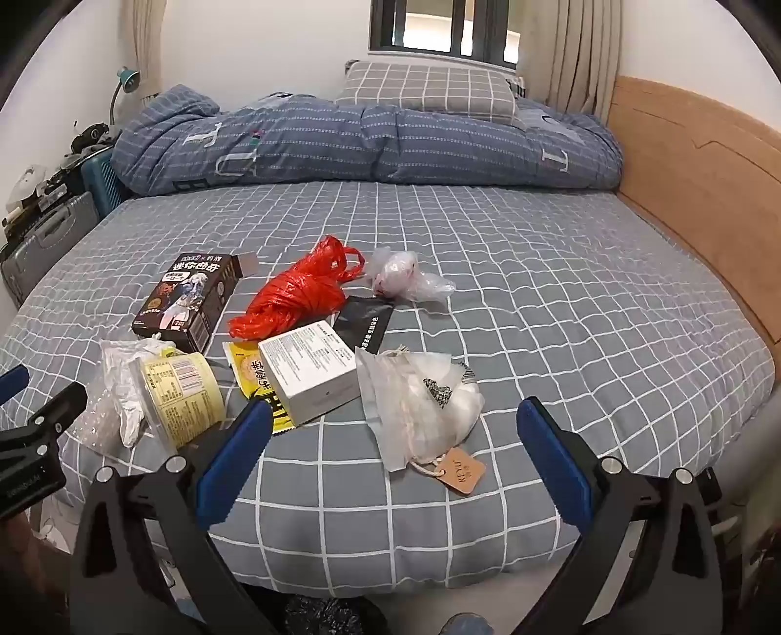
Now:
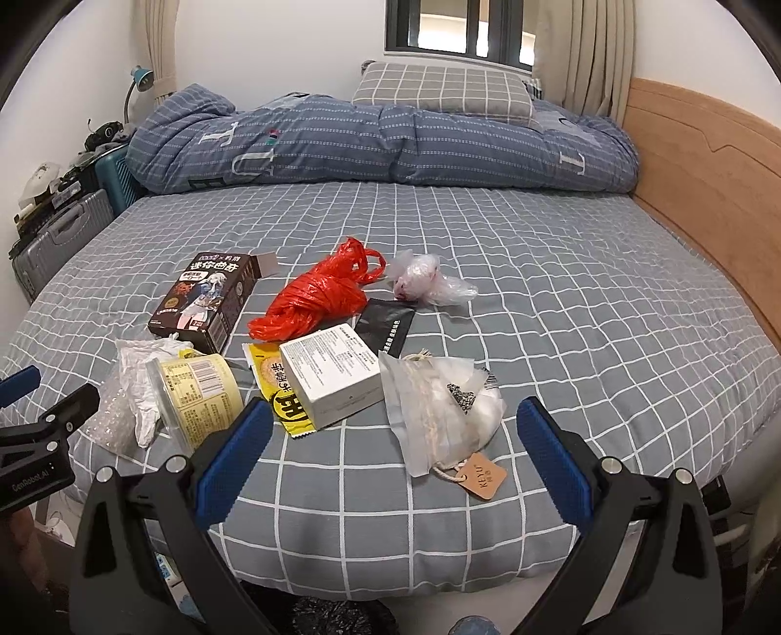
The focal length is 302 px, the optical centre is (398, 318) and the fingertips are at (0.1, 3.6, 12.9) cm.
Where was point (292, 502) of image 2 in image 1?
[272, 498]
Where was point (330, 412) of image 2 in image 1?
[308, 408]
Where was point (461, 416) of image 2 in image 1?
[437, 411]
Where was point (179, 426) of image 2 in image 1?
[161, 424]
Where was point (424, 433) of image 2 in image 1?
[400, 427]
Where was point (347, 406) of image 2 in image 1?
[324, 402]
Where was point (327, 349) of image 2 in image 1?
[304, 346]
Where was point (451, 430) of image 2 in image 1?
[428, 425]
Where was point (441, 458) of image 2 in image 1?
[418, 453]
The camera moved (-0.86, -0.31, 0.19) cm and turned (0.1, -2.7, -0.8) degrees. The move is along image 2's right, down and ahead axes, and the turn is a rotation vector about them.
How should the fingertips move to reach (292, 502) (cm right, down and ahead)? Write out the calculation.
Match in image 1: (272, 498)
Lens distortion: too large to triangulate
Depth by eye ≈ 18.0 cm
Right of the camera ≈ -7.7 cm
Down from the camera ≈ 13.5 cm
Offset = (right, down, depth) − fingertips = (-7.7, 13.5, 18.0) − (0.1, 3.6, 12.9) = (-7.8, 9.9, 5.1) cm
Is that point where the fingertips would close? no
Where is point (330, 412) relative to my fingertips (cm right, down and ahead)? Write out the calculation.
Match in image 1: (308, 408)
Lens distortion: small
With the camera's turn undone = (308, 408) rotated by (-0.1, 2.7, 0.8) degrees = (322, 406)
Parallax in x = 322 − 330 = -8 px, too small to triangulate
Depth by eye ≈ 22.6 cm
Right of the camera ≈ -5.3 cm
Down from the camera ≈ 7.4 cm
Offset = (right, down, depth) − fingertips = (-5.3, 7.4, 22.6) − (0.1, 3.6, 12.9) = (-5.4, 3.8, 9.7) cm
Is that point where the fingertips would close? no
